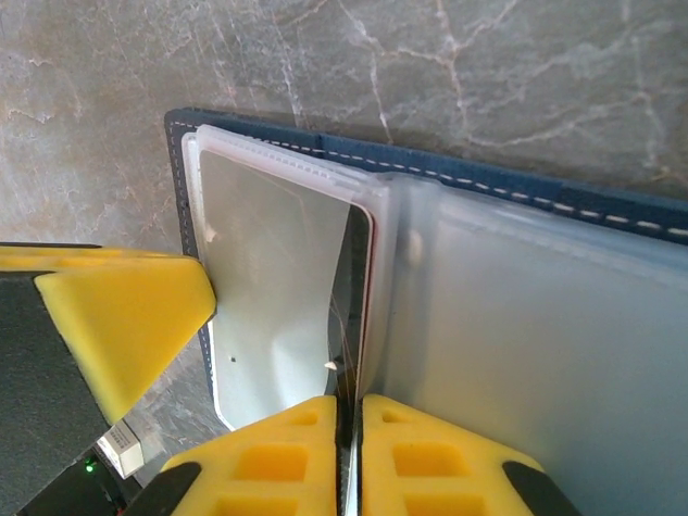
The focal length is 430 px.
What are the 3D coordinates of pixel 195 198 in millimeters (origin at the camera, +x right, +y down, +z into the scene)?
(-36, -15, 103)

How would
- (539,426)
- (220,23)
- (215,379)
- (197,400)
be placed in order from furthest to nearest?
(197,400) > (215,379) > (220,23) > (539,426)

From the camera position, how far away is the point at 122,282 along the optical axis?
0.094 metres

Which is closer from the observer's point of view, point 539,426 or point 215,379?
point 539,426

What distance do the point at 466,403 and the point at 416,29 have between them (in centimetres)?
6.0

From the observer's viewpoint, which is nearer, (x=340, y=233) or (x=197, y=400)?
(x=340, y=233)

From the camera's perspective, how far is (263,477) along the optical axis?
72 millimetres

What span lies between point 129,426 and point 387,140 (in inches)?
11.80

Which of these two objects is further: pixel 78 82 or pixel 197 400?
pixel 197 400

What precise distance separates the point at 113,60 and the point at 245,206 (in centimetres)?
7.7

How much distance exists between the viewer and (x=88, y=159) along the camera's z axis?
0.167 metres

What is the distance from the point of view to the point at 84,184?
18.0cm

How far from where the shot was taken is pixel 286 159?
0.079 meters

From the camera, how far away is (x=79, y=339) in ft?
0.278

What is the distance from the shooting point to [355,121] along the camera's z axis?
0.252ft

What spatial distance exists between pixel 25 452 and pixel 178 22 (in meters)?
0.098

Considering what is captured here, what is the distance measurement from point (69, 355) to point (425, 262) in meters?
0.072

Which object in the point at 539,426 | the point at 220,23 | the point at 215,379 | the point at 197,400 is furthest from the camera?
the point at 197,400

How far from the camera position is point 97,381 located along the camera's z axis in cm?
8.8

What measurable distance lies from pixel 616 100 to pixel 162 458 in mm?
299

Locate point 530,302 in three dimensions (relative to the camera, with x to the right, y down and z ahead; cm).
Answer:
(2.5, 0.6, 5.7)

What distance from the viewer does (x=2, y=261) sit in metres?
0.095

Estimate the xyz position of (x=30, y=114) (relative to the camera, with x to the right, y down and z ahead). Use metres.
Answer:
(-0.143, -0.066, 0.194)
